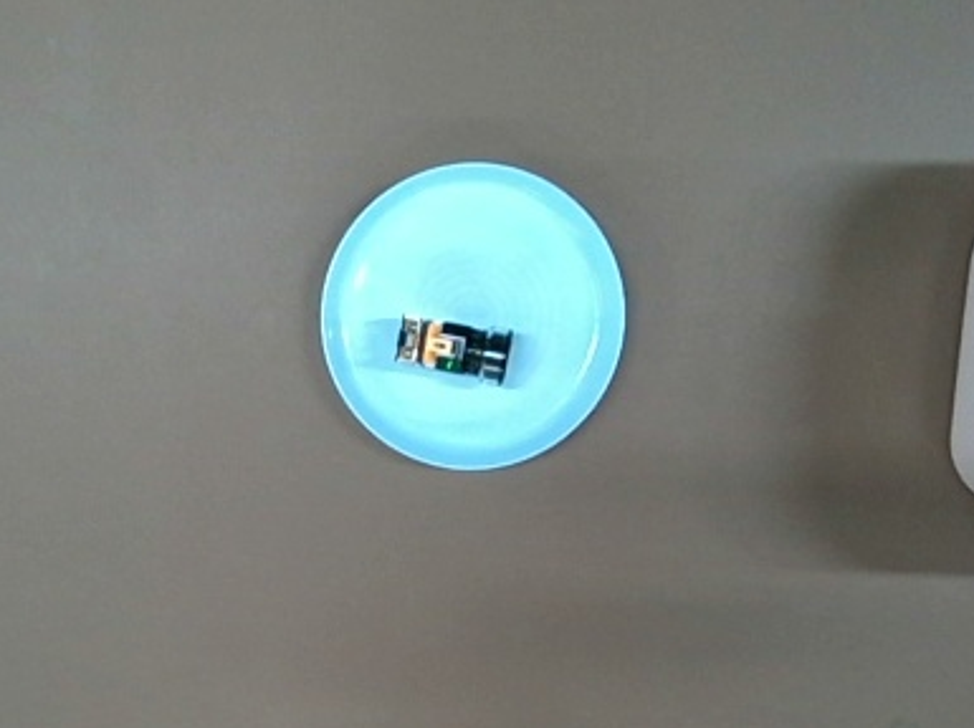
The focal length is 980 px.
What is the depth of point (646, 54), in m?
0.591
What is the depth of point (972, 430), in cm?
58.5
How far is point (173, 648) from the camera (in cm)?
65.9
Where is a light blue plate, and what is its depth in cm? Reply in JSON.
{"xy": [481, 246], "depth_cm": 60.5}
